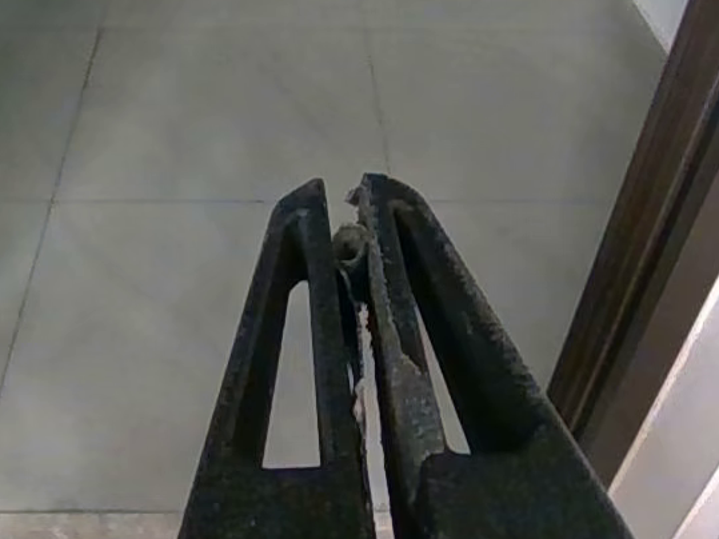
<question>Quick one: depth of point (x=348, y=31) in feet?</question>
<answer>5.4</answer>
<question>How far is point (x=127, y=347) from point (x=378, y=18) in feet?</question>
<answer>2.8</answer>
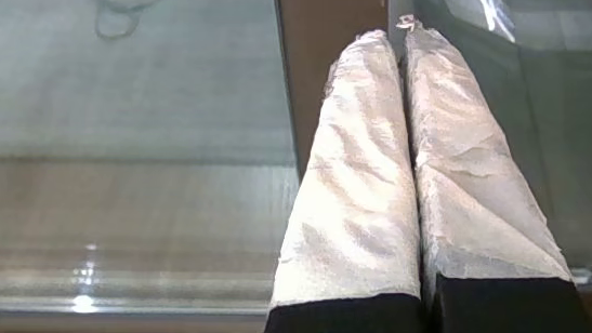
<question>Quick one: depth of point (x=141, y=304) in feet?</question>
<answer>3.3</answer>
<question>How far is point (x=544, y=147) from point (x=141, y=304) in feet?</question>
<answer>1.9</answer>
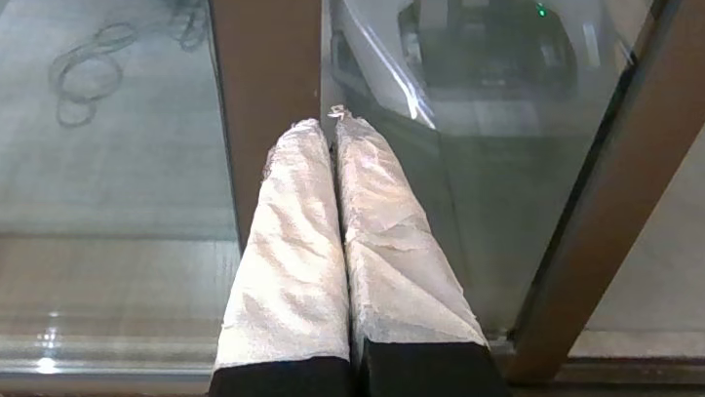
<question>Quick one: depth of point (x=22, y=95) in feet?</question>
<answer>1.8</answer>
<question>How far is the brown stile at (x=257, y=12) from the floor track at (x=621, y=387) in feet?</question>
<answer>2.9</answer>
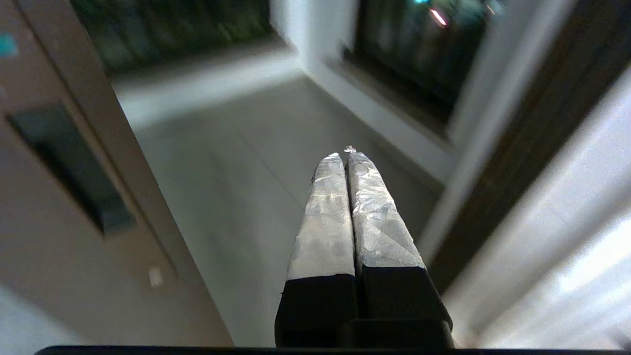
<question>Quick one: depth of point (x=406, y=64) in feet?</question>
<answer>4.8</answer>
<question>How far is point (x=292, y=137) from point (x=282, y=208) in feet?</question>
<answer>1.5</answer>
